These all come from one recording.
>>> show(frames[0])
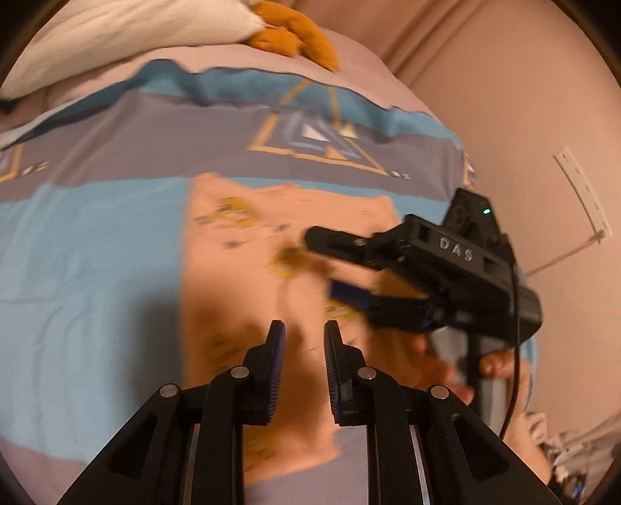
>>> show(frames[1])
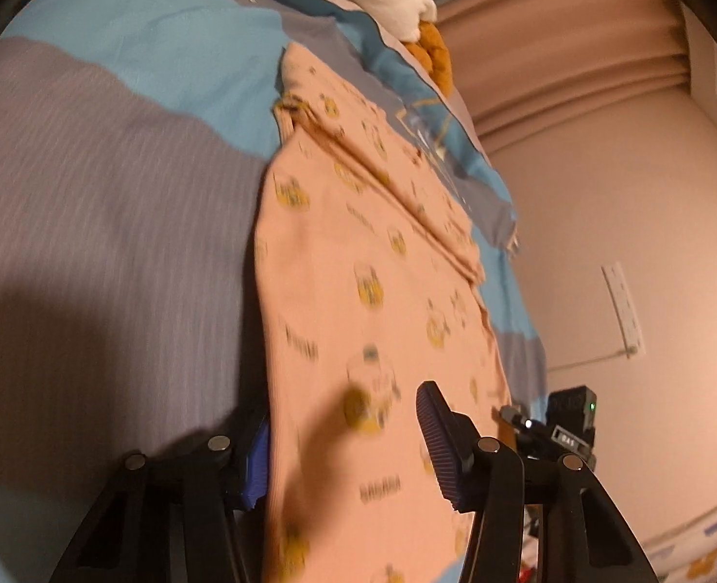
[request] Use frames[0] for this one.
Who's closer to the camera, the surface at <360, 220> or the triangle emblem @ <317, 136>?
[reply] surface at <360, 220>
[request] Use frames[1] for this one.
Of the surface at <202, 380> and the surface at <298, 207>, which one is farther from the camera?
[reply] surface at <298, 207>
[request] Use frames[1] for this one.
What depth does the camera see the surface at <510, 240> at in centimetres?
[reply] 80.7
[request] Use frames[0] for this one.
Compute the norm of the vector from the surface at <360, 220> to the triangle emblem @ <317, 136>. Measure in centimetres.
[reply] 17.2
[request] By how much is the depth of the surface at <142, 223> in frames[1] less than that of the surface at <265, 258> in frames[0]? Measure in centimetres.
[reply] 11.1
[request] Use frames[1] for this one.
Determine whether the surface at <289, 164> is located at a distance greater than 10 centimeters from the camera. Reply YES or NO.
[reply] YES
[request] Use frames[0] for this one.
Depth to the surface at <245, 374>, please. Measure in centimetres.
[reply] 7.6
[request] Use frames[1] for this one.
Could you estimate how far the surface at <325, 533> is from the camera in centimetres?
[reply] 9.4
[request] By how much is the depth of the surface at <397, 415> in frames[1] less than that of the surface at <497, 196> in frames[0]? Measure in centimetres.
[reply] 64.7
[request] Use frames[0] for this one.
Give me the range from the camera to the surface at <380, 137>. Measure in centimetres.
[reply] 40.6
